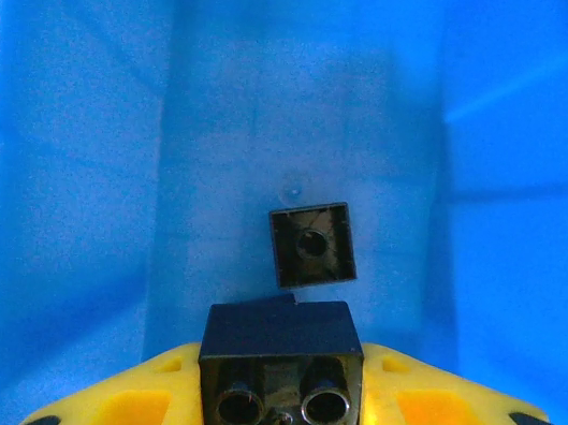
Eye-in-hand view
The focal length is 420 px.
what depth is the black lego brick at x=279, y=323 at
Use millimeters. Roughly 85mm.
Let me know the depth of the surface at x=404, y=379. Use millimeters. The depth is 74mm.
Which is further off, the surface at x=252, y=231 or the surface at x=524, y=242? I'd go with the surface at x=252, y=231.
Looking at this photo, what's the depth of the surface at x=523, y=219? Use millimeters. Approximately 132mm.
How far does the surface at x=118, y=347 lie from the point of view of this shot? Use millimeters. 159mm, roughly.
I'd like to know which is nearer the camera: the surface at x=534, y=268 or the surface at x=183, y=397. The surface at x=183, y=397 is closer to the camera.
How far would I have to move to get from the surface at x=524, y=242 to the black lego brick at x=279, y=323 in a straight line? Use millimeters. Straight line: 89mm.
